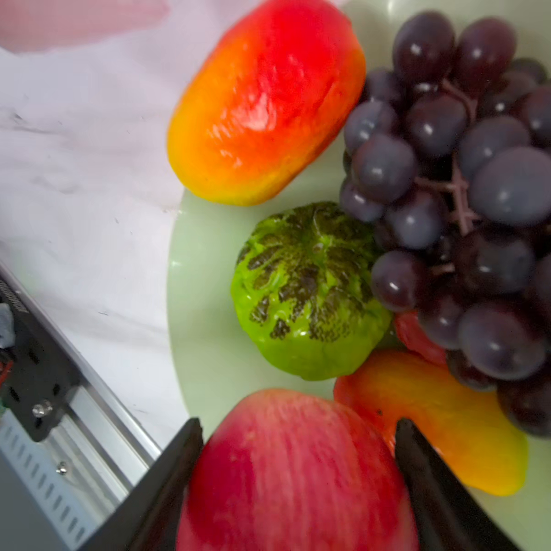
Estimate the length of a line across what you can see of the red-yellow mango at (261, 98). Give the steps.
True size ≈ 4.6 cm
Opposite edges: (207, 59), (328, 145)
Size in pixels = √((328 − 207)² + (145 − 59)²) = 148 px
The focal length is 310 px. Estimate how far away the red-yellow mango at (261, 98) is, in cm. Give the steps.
Distance = focal length × true size / size in pixels = 310 × 4.6 / 148 = 9.6 cm
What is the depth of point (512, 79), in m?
0.10
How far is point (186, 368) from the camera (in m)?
0.14
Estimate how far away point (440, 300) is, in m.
0.09
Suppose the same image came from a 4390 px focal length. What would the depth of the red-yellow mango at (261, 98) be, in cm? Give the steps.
Distance = focal length × true size / size in pixels = 4390 × 4.6 / 148 = 136.4 cm
